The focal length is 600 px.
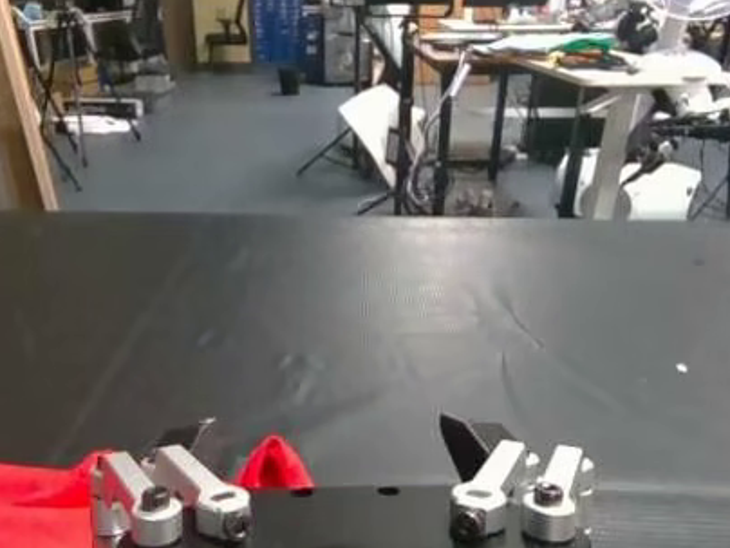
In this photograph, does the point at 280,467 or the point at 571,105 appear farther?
the point at 571,105

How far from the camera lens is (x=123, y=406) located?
32.8cm

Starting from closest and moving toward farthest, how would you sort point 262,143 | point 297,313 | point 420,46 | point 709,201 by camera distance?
1. point 297,313
2. point 420,46
3. point 709,201
4. point 262,143

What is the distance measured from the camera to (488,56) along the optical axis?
6.271 feet

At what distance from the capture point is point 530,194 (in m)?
3.111

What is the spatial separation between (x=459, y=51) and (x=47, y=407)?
2.110m

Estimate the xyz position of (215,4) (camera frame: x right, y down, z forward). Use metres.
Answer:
(-1.702, -3.052, 6.658)

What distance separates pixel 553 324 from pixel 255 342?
0.205 metres

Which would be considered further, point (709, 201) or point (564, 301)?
point (709, 201)

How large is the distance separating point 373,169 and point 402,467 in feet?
10.532

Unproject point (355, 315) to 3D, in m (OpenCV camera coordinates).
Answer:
(-0.008, 0.030, 0.425)

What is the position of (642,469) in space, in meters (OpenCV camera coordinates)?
(0.135, 0.096, 0.303)

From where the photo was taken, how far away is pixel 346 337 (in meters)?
0.401

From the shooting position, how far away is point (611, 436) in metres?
0.324

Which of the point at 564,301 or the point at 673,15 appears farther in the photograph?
the point at 673,15

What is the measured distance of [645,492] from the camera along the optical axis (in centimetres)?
29.0

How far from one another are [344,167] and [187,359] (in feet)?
10.485

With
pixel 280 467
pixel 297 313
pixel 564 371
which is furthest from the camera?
pixel 297 313

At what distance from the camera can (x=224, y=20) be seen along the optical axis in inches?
265.16

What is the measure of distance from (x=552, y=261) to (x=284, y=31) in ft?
23.012

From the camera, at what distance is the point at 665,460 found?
12.18 inches

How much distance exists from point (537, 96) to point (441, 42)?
1.506 meters

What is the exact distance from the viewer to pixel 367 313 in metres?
0.429
